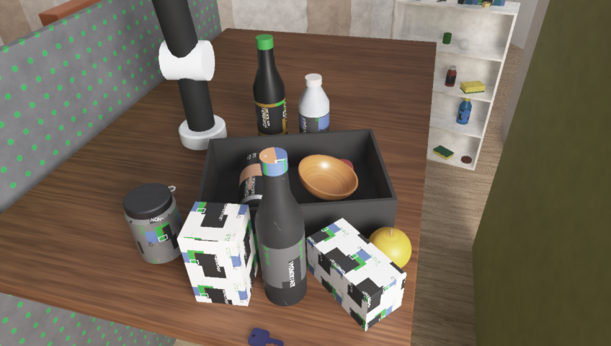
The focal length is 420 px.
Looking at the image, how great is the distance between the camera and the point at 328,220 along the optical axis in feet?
2.085

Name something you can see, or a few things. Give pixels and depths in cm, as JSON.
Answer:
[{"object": "bottle", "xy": [280, 233], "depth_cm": 48.3}, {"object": "bowl", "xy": [327, 177], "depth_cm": 73.2}, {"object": "jar", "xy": [153, 222], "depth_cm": 57.9}]

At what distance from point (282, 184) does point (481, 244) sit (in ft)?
4.449

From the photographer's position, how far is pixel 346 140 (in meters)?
0.782

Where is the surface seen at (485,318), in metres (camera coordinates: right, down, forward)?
(0.587, 0.474, 1.365)

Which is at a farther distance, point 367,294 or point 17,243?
point 17,243

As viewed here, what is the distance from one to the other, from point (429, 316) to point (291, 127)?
0.993 meters

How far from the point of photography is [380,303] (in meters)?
0.520

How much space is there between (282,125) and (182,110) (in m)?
0.319

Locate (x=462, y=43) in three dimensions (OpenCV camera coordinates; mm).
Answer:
(715, -587, 1898)

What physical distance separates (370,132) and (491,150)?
1823mm

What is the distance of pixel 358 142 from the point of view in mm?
787

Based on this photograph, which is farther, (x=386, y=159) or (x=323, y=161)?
(x=386, y=159)

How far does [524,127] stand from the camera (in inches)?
48.52

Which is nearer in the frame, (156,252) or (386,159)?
(156,252)

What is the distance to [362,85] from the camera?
1.083 meters

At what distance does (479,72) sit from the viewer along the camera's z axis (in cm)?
205.2

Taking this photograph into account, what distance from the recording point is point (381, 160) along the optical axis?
698mm
